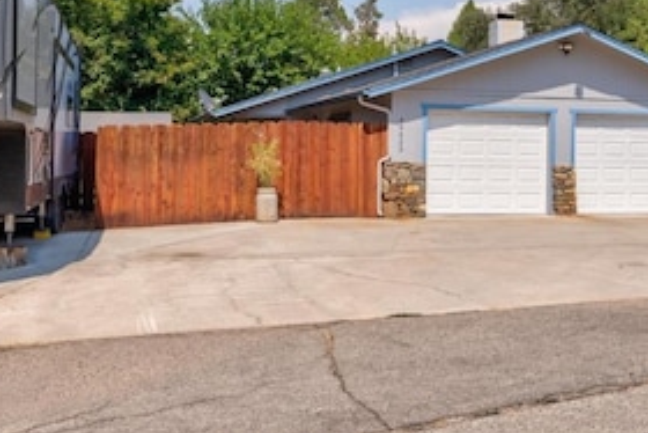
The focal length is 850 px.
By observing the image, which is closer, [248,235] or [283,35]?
[248,235]

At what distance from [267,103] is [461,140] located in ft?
22.5

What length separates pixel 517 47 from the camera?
51.4ft

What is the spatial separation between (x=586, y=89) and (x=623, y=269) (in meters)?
8.11

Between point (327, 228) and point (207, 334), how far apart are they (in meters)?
7.30

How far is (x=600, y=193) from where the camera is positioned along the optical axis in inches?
656

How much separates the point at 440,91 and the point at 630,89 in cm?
402

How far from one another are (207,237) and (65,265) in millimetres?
2941

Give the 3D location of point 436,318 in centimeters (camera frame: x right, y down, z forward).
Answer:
(88, 78, 670)

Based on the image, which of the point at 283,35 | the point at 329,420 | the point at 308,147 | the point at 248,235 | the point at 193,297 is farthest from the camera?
the point at 283,35

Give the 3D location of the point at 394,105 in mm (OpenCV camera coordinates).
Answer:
(1306, -2066, 15543)

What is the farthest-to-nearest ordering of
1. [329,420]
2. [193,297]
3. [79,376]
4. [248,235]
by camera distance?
[248,235]
[193,297]
[79,376]
[329,420]

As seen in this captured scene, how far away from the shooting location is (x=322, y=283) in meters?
8.46

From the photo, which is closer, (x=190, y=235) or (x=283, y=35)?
(x=190, y=235)

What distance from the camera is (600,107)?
54.4 ft

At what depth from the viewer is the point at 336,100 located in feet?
60.6

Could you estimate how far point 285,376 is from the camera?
515cm

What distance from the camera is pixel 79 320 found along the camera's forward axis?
691cm

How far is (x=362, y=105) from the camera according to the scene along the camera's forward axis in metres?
16.9

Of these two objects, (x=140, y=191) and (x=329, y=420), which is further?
(x=140, y=191)

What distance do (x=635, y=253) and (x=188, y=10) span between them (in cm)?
2283

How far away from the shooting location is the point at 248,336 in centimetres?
625

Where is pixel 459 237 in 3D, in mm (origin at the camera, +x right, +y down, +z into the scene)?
(1985, 287, 12474)
